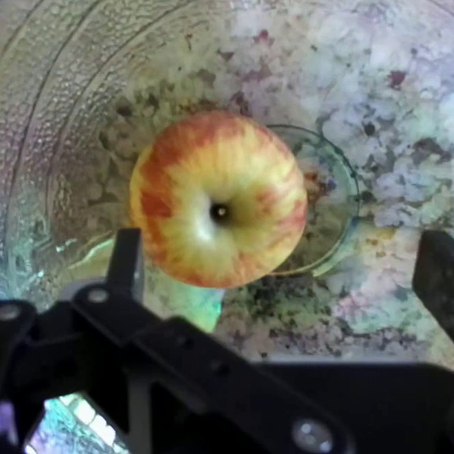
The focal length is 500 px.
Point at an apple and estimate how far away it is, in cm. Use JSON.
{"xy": [216, 181], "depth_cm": 20.7}
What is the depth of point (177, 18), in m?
0.263
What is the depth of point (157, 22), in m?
0.264
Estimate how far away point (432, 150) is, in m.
0.266
